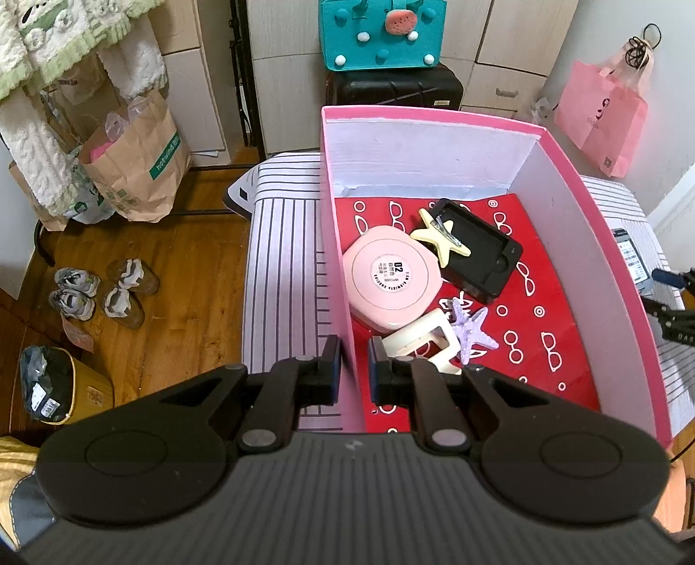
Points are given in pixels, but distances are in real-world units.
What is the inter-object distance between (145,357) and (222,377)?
3.279ft

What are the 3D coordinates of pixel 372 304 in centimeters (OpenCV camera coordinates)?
(1.4, 2.4, 22.6)

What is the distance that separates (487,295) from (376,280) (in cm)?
9.0

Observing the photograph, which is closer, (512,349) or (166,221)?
(512,349)

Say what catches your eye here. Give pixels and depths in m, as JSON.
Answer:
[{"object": "cream clip", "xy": [421, 340], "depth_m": 0.215}, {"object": "pink round compact", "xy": [391, 280], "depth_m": 0.234}, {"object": "purple star clip", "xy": [471, 333], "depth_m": 0.230}, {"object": "yellow star clip", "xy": [441, 237], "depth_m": 0.254}, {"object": "black case", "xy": [482, 257], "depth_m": 0.257}, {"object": "pink box", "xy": [435, 144], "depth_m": 0.257}]

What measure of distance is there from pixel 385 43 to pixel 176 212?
87.8cm

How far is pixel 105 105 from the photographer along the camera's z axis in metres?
0.726

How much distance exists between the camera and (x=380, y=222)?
281 millimetres

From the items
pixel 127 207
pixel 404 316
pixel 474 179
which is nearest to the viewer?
pixel 404 316

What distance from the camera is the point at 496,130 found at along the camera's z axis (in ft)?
0.801

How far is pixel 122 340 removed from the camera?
850mm

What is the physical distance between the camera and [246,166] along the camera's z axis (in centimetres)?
120.3

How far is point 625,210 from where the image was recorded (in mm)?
375

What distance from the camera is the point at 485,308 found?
0.811 feet

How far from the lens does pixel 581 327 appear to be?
0.738 ft

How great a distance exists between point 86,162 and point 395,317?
994 millimetres

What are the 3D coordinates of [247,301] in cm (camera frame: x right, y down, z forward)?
(-8.6, 2.7, 25.7)

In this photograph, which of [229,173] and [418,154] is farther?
[229,173]
